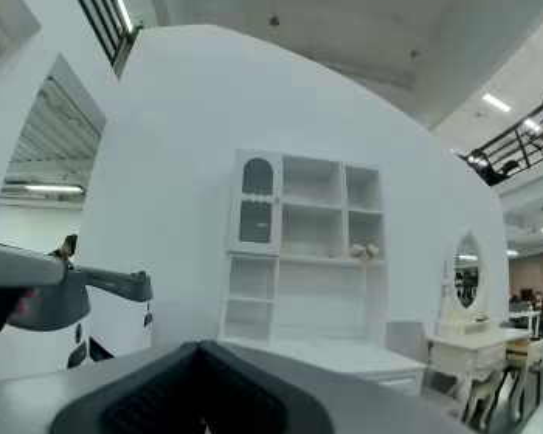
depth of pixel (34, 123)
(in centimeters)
170 centimeters

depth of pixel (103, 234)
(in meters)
1.39 meters

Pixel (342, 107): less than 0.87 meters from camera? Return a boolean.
false

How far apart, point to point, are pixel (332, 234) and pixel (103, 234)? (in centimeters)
160 centimeters

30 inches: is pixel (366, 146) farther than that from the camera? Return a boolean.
true

